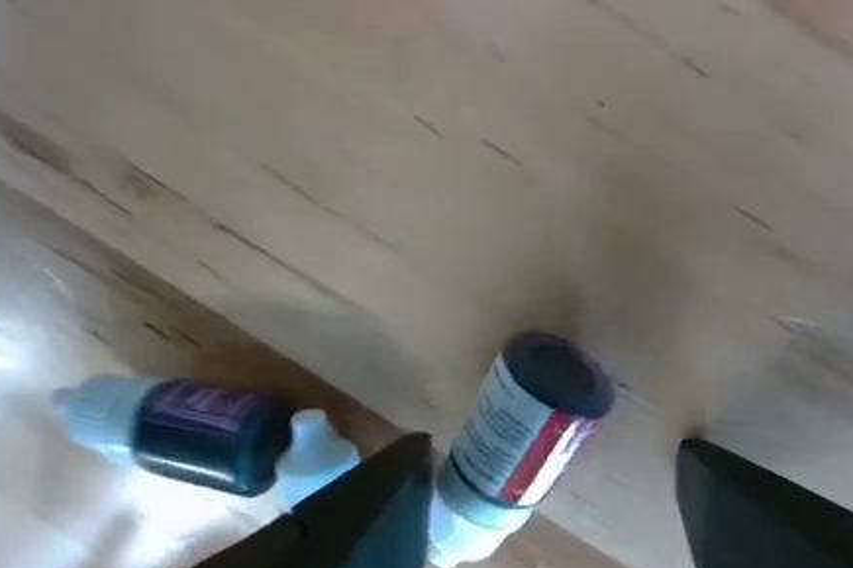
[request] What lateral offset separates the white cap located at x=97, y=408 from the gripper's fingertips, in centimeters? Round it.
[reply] 9 to the left
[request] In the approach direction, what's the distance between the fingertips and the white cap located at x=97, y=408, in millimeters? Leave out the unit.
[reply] 13
